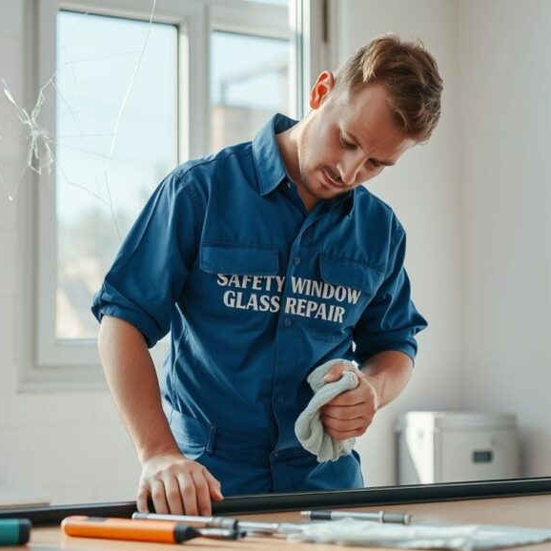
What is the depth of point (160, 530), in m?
0.918
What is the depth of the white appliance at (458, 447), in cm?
319.3
